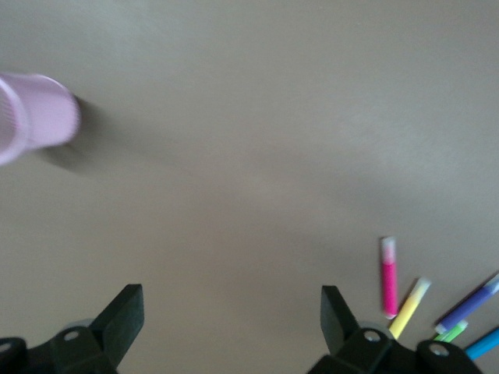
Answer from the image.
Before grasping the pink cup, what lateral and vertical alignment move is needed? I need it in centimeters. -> The alignment correction needed for the pink cup in the gripper frame is 20cm to the left and 12cm up.
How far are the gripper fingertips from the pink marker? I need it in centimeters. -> From the fingertips, the distance to the pink marker comes to 35cm.
